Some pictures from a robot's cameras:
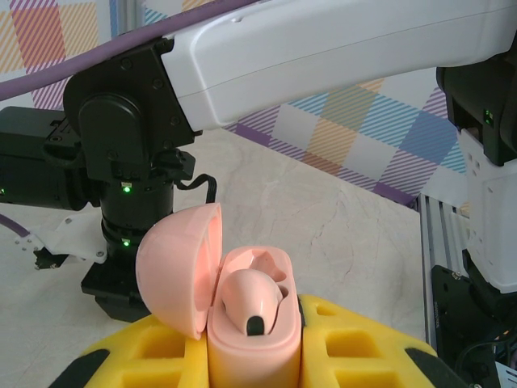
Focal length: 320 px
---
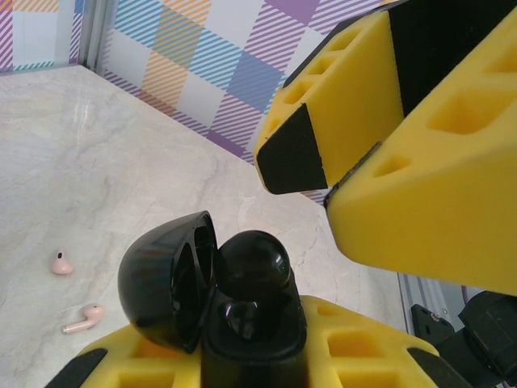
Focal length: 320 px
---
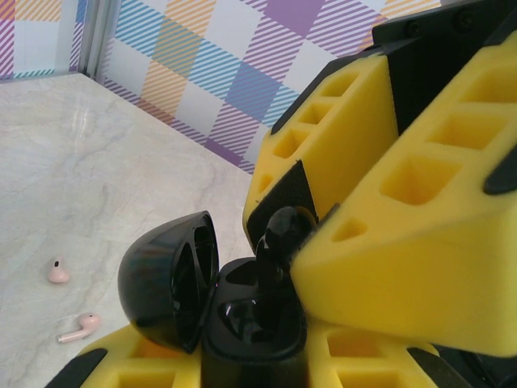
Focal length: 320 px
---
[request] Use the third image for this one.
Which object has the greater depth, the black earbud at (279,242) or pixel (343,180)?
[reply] pixel (343,180)
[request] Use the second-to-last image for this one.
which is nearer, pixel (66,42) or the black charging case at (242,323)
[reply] the black charging case at (242,323)
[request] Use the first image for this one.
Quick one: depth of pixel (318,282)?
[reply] around 442 mm
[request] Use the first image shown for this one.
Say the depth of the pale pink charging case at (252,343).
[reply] around 59 mm
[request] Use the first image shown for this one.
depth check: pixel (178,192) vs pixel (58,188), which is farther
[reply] pixel (178,192)
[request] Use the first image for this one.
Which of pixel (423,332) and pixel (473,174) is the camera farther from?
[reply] pixel (423,332)
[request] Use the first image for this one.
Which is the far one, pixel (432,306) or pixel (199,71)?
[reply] pixel (432,306)
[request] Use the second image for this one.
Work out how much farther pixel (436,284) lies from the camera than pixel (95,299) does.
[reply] around 288 mm
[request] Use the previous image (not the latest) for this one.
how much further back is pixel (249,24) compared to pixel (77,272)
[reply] around 280 mm
